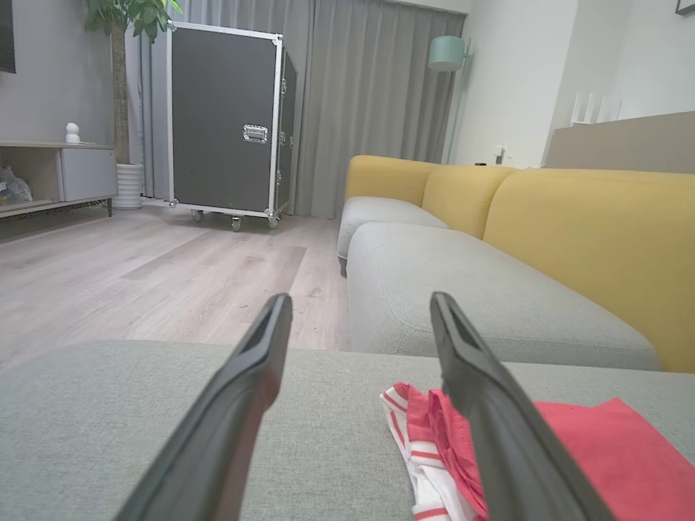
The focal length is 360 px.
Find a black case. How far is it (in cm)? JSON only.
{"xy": [224, 115], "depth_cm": 230.3}
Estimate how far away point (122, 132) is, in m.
2.70
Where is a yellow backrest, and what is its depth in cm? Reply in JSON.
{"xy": [654, 253], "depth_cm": 75.5}
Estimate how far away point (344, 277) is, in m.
1.89
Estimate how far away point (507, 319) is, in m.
0.66
